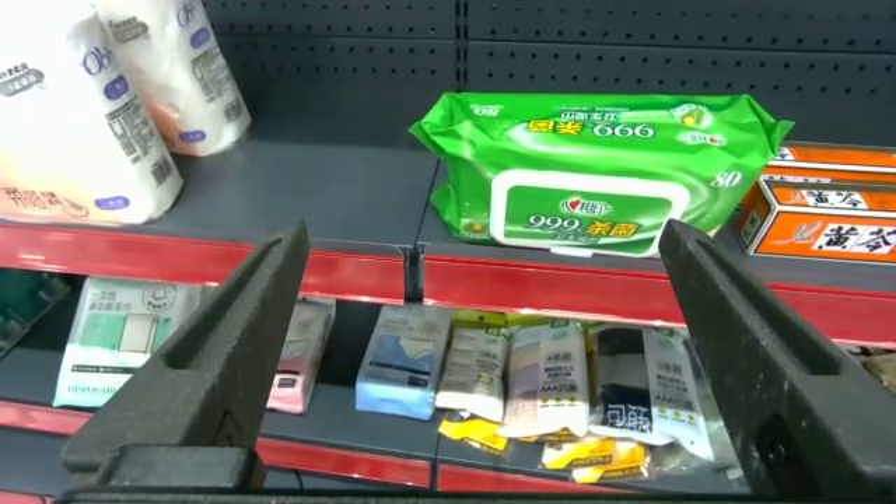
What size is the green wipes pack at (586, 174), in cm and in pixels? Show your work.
Real size ≈ 17.4 cm
Edges: (449, 173), (756, 176)
Size in the image = √((756 - 449)² + (176 - 173)²) = 307 px
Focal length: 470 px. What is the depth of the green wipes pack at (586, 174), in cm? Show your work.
Depth = focal length × real size / size in the image = 470 × 17.4 / 307 = 26.6 cm
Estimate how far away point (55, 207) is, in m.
0.373
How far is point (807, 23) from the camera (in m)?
0.457
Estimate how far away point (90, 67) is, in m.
0.311
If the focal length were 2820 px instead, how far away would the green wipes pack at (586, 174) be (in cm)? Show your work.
Depth = focal length × real size / size in the image = 2820 × 17.4 / 307 = 159.8 cm
